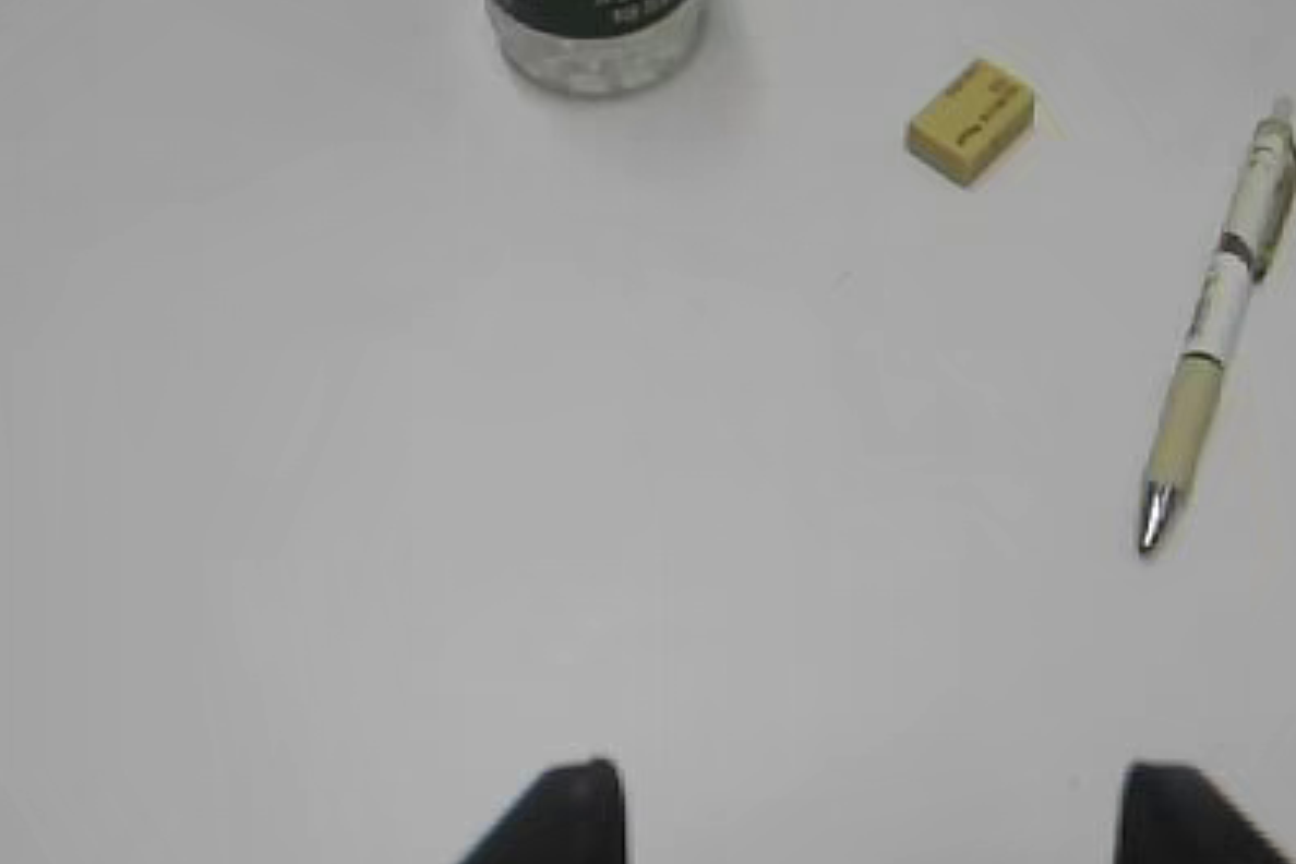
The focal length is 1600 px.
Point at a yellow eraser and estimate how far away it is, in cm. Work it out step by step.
Pixel: (970, 116)
Edge pixels: (929, 165), (1017, 77)
Apparent size = sqrt((1017 - 929)^2 + (165 - 77)^2) = 124 px
Physical size: about 3.5 cm
Depth = focal length * physical size / apparent size = 1600 * 3.5 / 124 = 45.2 cm
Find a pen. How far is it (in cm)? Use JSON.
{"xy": [1222, 325], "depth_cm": 40.3}
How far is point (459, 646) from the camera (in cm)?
36.1
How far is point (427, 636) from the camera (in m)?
0.362
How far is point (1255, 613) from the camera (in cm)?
37.3
